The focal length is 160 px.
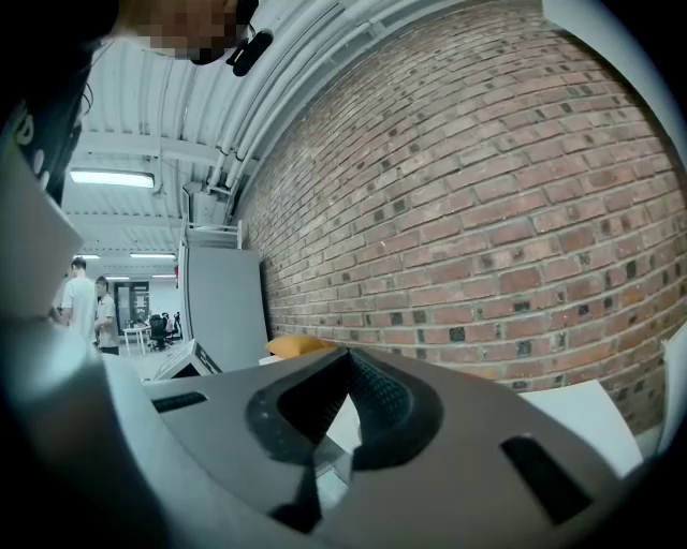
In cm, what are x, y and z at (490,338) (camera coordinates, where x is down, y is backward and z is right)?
(17.4, -31.6, 36.4)

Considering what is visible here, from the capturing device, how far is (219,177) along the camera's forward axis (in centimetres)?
139.4

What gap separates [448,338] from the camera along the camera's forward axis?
1.276 feet

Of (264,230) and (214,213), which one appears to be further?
(214,213)

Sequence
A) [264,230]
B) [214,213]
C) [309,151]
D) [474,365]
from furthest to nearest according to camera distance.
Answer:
1. [214,213]
2. [264,230]
3. [309,151]
4. [474,365]

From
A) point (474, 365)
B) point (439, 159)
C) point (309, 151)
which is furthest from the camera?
point (309, 151)

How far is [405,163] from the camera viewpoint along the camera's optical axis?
0.462m

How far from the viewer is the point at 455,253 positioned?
381 millimetres

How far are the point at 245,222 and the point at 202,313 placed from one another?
127.9 centimetres

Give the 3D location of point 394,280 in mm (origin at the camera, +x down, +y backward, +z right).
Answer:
(32, -502, 150)

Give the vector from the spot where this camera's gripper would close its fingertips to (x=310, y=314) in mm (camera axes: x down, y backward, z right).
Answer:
(174, -695, -180)

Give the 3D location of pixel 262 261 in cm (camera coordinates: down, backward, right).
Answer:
(-7.8, -125.9, -70.7)

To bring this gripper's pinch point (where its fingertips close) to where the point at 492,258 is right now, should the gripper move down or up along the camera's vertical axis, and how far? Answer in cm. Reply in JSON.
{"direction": "up", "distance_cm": 8.1}

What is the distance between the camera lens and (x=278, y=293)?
1.053 m

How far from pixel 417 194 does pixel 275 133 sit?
157.7 cm

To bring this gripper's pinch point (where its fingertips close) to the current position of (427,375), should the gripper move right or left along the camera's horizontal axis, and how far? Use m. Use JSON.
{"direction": "right", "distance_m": 0.048}

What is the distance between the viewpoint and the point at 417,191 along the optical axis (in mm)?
445

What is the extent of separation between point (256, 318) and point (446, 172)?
4.224 feet

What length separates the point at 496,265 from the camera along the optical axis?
31.3 centimetres

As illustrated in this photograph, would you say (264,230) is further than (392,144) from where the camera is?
Yes

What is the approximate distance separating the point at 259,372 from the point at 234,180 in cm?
214.5

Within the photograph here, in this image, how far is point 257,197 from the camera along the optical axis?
4.676 ft

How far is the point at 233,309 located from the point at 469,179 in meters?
1.318

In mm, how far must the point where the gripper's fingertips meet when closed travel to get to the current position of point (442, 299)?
402

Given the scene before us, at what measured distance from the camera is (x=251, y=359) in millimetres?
923

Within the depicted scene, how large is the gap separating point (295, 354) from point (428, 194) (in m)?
0.697

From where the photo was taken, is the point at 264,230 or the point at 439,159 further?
the point at 264,230
